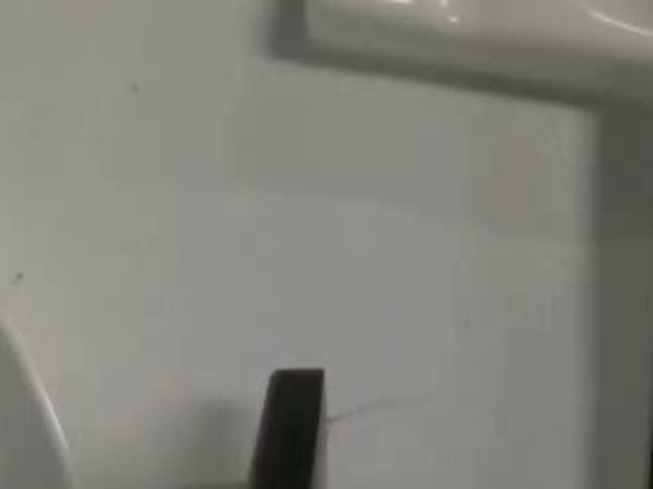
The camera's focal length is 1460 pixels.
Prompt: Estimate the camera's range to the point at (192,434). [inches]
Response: 8.7 in

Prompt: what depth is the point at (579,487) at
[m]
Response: 0.221 m

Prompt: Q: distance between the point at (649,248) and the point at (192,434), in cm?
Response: 7.5 cm

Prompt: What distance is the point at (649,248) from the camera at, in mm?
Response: 224 mm

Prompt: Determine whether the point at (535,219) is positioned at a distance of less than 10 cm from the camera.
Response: nope

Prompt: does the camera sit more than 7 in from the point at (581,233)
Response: yep

